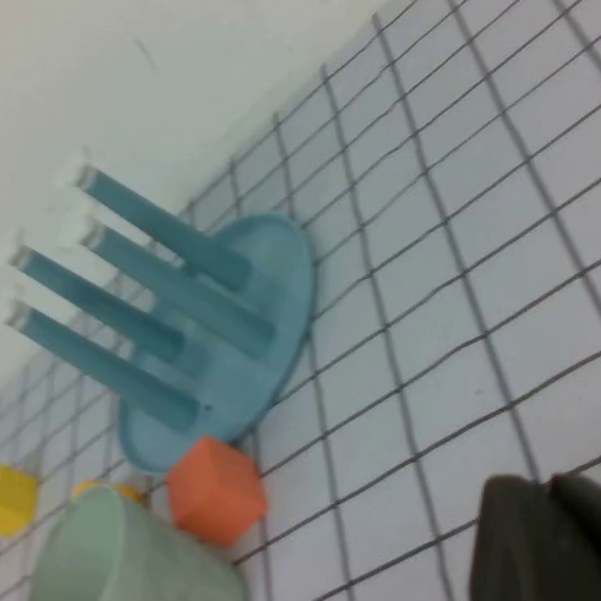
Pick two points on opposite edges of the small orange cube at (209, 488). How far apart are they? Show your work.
Real span ≈ 4.8 cm
Opposite edges: (180, 459), (251, 529)
Span in pixels = √((251 - 180)² + (529 - 459)²) = 100 px
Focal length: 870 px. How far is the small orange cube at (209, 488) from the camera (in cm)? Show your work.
Distance from the camera = focal length × real span / span in pixels = 870 × 4.8 / 100 = 41.8 cm
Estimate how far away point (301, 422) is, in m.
0.435
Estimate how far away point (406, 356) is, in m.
0.402
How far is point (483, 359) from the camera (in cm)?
36.7
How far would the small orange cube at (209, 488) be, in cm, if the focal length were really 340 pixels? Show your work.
Distance from the camera = focal length × real span / span in pixels = 340 × 4.8 / 100 = 16.3 cm
